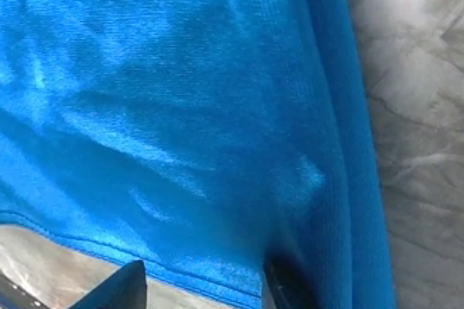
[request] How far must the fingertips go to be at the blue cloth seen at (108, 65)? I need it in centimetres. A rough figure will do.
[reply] The blue cloth seen at (108, 65) is 6cm away.
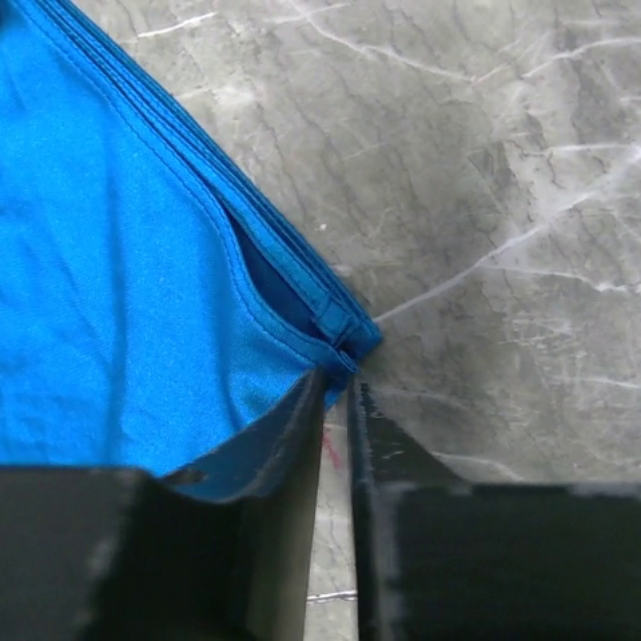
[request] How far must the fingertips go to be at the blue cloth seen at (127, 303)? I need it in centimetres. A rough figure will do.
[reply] The blue cloth seen at (127, 303) is 9cm away.
